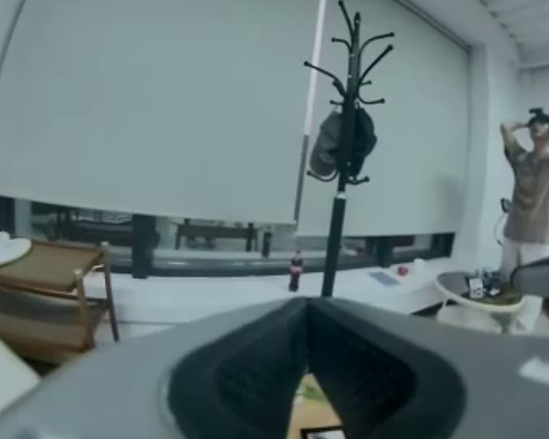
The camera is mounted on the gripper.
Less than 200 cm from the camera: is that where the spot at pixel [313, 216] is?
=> Yes.
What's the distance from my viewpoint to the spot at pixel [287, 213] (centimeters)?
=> It's about 136.6 cm away.
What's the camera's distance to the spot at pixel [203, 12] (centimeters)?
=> Around 94.9 cm.
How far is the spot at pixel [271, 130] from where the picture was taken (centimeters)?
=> It's about 122.2 cm away.
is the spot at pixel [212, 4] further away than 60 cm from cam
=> Yes.
